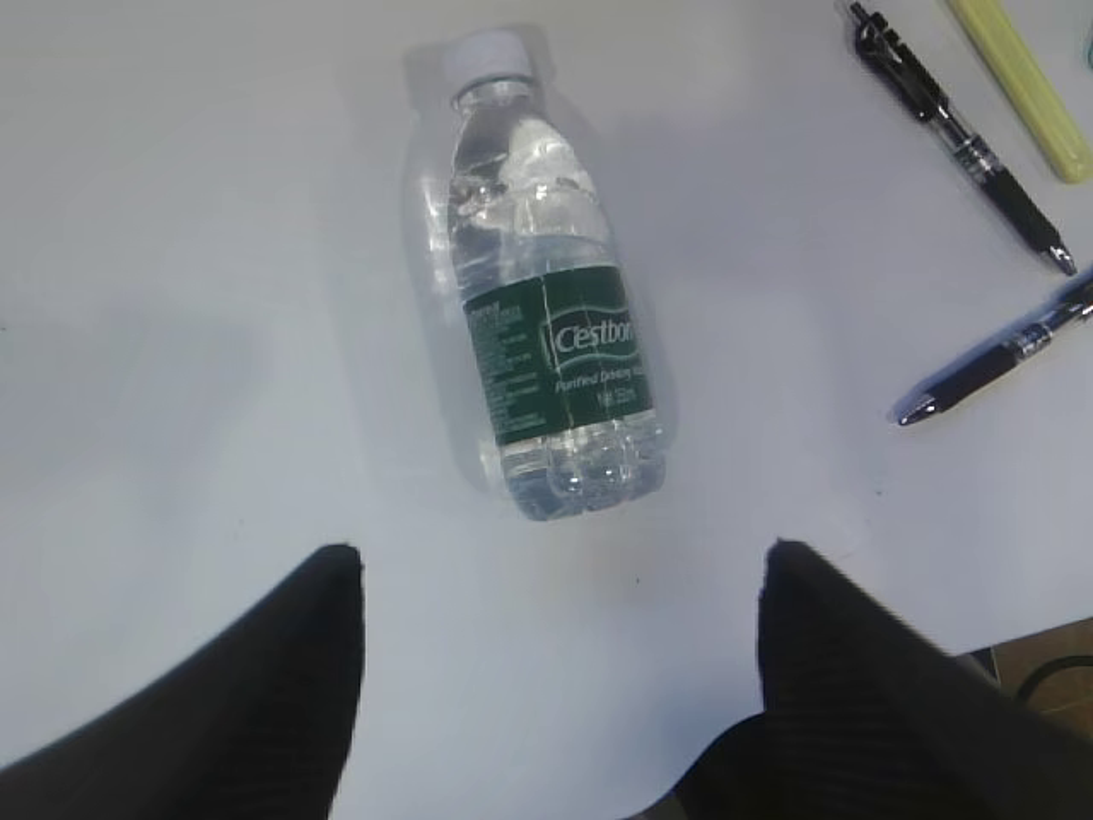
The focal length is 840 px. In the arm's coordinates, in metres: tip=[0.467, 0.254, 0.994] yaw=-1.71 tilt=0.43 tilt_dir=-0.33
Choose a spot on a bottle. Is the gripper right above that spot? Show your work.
Bottle: at (578, 434)
Spot straight below the gripper: (511, 498)
Gap right in the picture ≈ 0.021 m
Gap up in the picture ≈ 0.023 m
Picture right, in the arm's axes = (cos(yaw), sin(yaw)) = (cos(-1.71), sin(-1.71)) = (-0.139, -0.990)
Picture up, in the arm's axes = (-sin(yaw), cos(yaw)) = (0.990, -0.139)
Move = gap right × picture right + gap up × picture up = 0.021 × (-0.139, -0.990) + 0.023 × (0.990, -0.139) = (0.020, -0.024) m
New position = tip + move = (0.467, 0.254) + (0.020, -0.024) = (0.487, 0.230) m
Length of the move = √(0.020² + (-0.024)²) = 0.031 m
Lined up (within 0.02 m)? 0.031 ≥ 0.02, so no
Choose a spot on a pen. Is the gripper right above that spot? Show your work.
Pen: at (878, 43)
Spot straight below the gripper: (511, 498)
Gap right in the picture ≈ 0.151 m
Gap up in the picture ≈ 0.186 m
Picture right, in the arm's axes = (cos(yaw), sin(yaw)) = (cos(-1.71), sin(-1.71)) = (-0.139, -0.990)
Picture up, in the arm's axes = (-sin(yaw), cos(yaw)) = (0.990, -0.139)
Move = gap right × picture right + gap up × picture up = 0.151 × (-0.139, -0.990) + 0.186 × (0.990, -0.139) = (0.163, -0.175) m
New position = tip + move = (0.467, 0.254) + (0.163, -0.175) = (0.630, 0.079) m
Length of the move = √(0.163² + (-0.175)²) = 0.239 m
Lined up (within 0.02 m)? 0.239 ≥ 0.02, so no
